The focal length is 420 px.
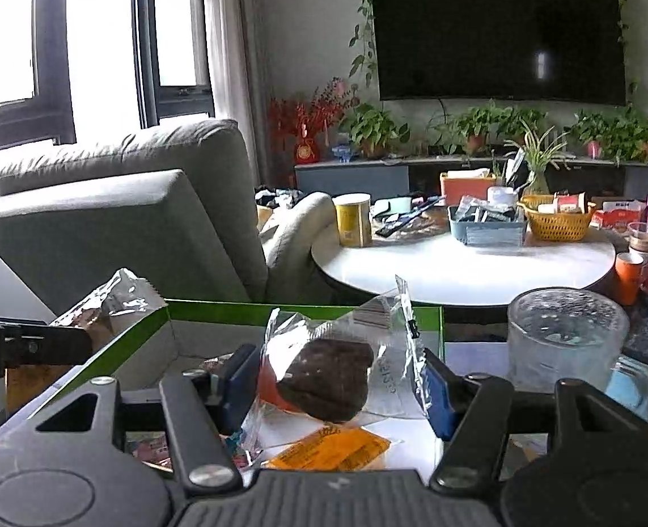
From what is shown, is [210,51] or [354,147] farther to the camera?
[354,147]

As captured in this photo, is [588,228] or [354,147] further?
[354,147]

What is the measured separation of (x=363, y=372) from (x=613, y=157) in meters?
2.613

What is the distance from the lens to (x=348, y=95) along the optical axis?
7.980 ft

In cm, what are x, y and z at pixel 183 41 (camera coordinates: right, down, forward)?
(-82.3, -127.3, 210.0)

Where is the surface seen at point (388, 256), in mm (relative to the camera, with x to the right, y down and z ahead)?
(144, -17, 944)

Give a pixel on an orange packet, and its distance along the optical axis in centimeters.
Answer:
(332,450), 24.7 centimeters

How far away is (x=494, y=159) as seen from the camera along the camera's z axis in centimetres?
223.6

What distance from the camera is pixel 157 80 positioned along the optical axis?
183.1 cm

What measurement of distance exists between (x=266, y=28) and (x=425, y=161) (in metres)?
1.346

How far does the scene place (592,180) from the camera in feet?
6.913

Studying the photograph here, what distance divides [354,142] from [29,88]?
5.821 feet

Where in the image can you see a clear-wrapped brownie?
[332,379]

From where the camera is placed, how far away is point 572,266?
2.533 feet

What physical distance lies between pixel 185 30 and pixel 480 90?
1791mm

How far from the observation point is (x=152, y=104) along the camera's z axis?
182.2cm

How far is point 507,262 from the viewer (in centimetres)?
82.7

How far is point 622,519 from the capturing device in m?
0.038

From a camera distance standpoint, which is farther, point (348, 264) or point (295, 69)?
point (295, 69)
